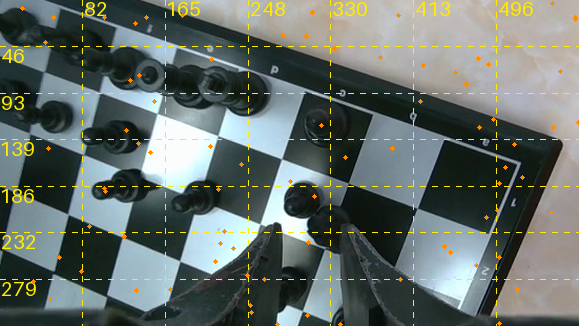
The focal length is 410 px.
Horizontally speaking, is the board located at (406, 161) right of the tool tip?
Yes.
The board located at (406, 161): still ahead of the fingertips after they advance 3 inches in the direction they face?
No.
